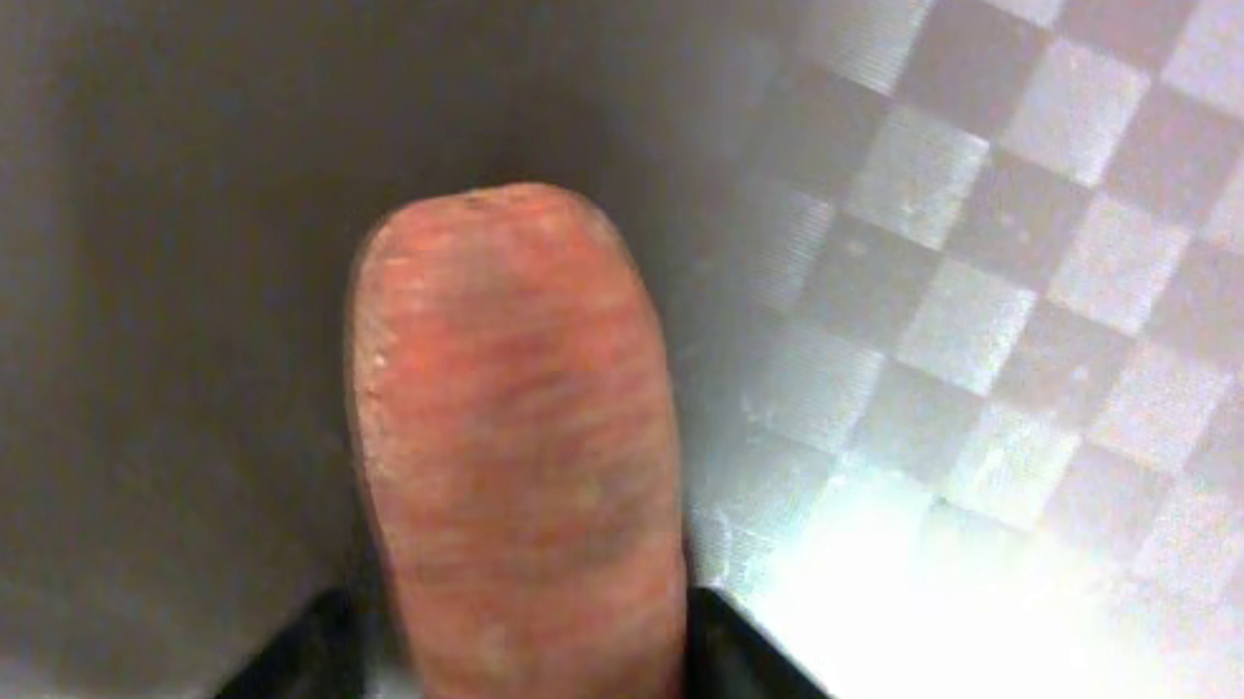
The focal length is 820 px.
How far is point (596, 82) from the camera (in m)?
0.09
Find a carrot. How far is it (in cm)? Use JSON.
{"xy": [508, 364], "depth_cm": 6.2}
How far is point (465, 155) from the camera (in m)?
0.09
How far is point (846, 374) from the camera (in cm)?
9.1
